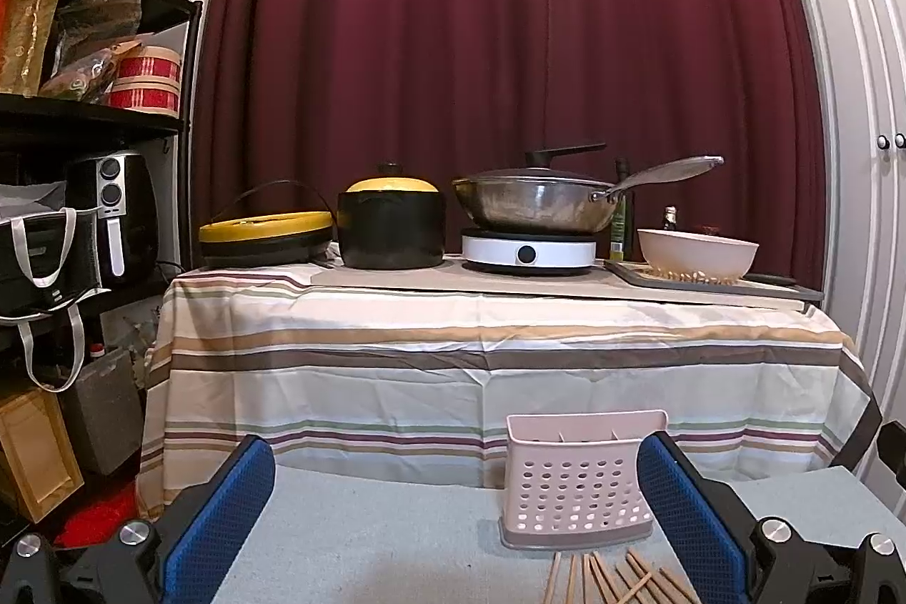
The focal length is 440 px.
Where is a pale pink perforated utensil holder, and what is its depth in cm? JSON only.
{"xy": [572, 490], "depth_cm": 42.7}
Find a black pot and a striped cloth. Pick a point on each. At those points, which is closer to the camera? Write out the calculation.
Black pot: at (390, 216), depth: about 78.1 cm
Striped cloth: at (378, 384), depth: about 66.2 cm
Comparison: 66.2 < 78.1
Closer: striped cloth
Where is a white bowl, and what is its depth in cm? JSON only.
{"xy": [724, 258], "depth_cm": 62.9}
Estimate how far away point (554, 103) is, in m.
1.02
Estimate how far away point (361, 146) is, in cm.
110.1
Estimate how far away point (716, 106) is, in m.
0.94
